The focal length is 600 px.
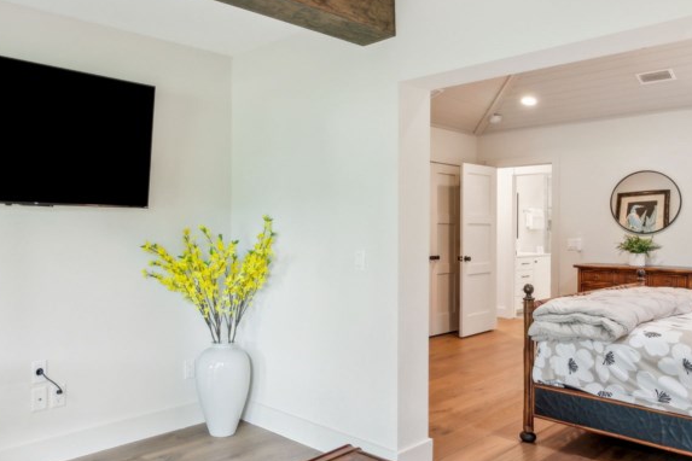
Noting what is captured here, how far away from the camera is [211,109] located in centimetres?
386

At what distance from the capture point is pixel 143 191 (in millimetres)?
3270

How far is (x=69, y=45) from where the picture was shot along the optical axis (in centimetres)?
318

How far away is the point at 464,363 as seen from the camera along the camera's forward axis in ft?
17.8

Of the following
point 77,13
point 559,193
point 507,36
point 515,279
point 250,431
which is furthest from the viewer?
point 515,279

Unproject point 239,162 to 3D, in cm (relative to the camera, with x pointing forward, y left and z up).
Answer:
(392, 71, 45)

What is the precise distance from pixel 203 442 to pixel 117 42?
7.77 ft

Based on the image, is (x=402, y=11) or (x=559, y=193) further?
(x=559, y=193)

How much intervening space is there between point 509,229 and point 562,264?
4.62 ft

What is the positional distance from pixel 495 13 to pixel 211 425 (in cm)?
275

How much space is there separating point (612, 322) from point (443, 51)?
1.67 meters

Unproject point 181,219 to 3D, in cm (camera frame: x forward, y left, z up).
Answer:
(369, 103, 7)

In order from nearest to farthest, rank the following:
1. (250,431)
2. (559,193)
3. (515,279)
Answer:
(250,431) < (559,193) < (515,279)

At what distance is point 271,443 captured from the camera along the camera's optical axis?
3.49 metres

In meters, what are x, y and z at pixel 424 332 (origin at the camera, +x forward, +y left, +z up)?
(3.22, -0.42, -0.55)

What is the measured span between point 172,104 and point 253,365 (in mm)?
1722

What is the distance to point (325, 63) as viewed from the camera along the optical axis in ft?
11.1

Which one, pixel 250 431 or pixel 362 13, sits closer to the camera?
pixel 362 13

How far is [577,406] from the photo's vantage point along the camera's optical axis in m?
3.34

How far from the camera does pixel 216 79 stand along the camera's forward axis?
389 centimetres

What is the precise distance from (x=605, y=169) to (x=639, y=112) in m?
0.65

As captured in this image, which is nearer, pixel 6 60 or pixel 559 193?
pixel 6 60

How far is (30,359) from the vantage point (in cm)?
306
